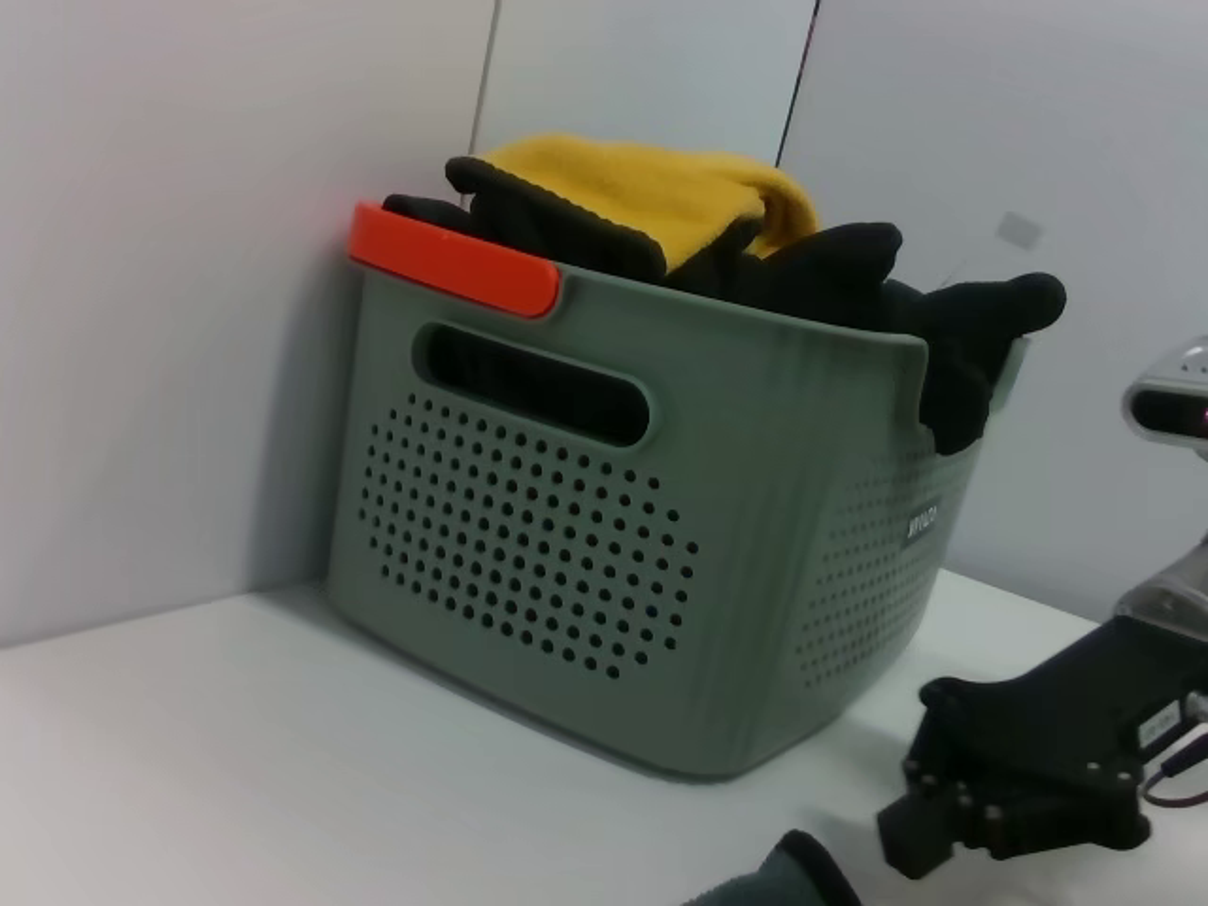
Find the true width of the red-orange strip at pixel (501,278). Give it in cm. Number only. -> 2.4
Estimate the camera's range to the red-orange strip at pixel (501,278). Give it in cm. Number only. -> 45.2
